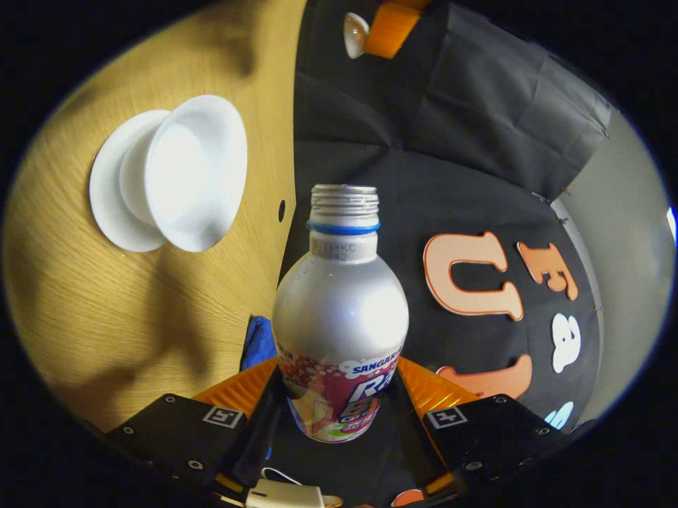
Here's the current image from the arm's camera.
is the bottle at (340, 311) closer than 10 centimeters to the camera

Yep.

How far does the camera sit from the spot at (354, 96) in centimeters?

61.5 centimeters.

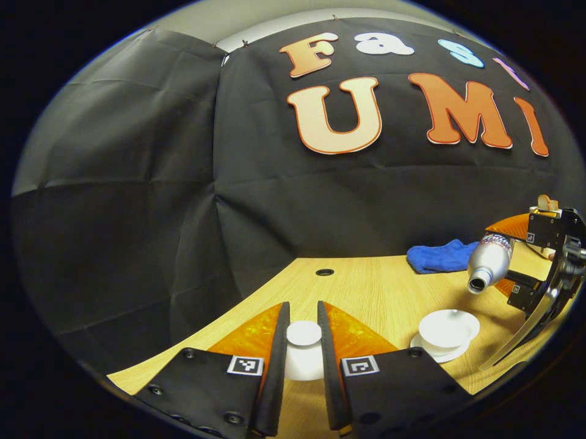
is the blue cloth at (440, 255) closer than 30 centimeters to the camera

Nope.

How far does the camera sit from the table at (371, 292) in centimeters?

39.3 centimeters.

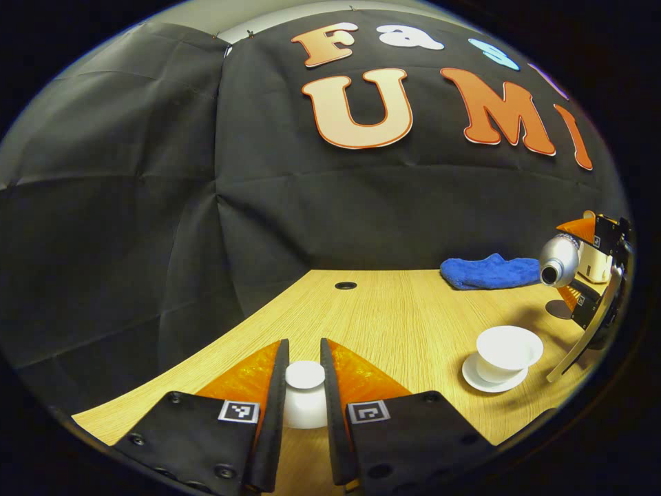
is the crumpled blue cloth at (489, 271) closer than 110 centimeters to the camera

Yep.

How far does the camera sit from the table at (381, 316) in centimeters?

37.9 centimeters.

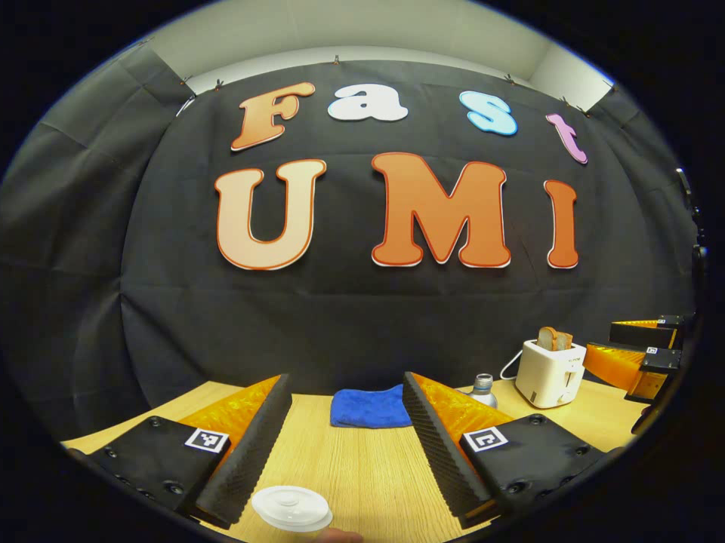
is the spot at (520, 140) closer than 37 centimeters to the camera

Nope.

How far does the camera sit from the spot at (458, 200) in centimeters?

53.9 centimeters.

